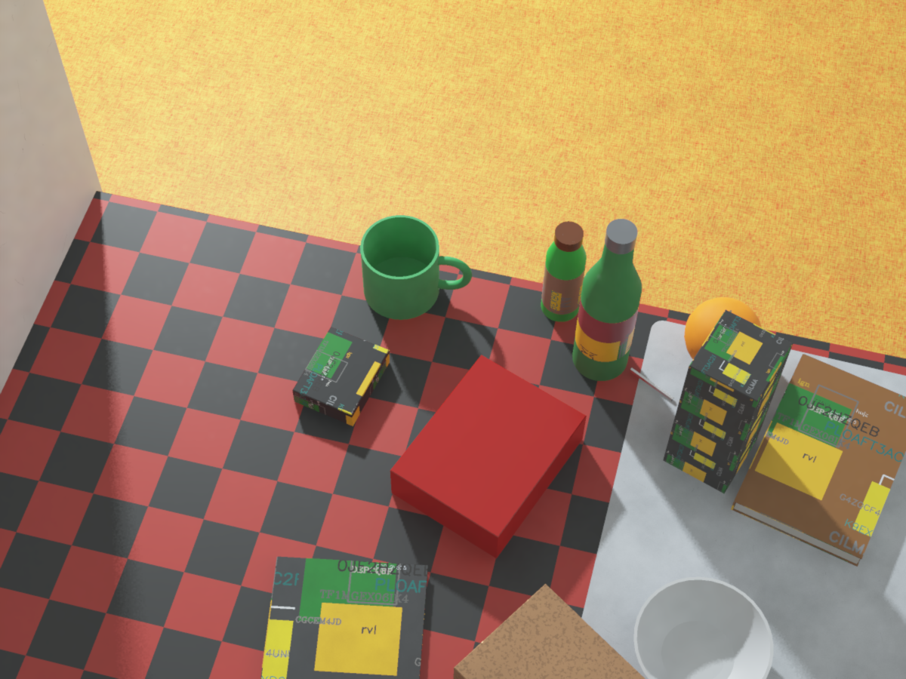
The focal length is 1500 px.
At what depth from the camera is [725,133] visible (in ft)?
8.80

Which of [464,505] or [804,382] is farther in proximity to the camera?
[804,382]

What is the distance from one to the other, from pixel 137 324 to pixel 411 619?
1.511 ft

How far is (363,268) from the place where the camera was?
1.61 m

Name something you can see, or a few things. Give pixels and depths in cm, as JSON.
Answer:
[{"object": "book", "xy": [827, 460], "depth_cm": 153.8}]

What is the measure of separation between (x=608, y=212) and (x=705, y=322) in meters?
1.04

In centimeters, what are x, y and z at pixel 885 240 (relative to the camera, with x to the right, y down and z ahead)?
(73.8, -17.0, 255.9)

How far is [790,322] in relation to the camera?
246.9 centimetres

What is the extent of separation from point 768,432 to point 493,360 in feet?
0.99

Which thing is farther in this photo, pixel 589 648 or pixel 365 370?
pixel 365 370

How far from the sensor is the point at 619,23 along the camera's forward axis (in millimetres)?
2822

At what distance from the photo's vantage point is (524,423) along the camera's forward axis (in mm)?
1522

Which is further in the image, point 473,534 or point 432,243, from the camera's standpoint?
point 432,243

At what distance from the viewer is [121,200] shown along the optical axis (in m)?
1.73

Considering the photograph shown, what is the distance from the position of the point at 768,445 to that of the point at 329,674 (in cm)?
50.5

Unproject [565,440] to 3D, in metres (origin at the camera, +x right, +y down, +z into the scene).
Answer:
(0.114, 0.102, 1.512)

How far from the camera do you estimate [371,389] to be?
159.0 cm

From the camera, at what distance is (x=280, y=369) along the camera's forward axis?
161.4cm
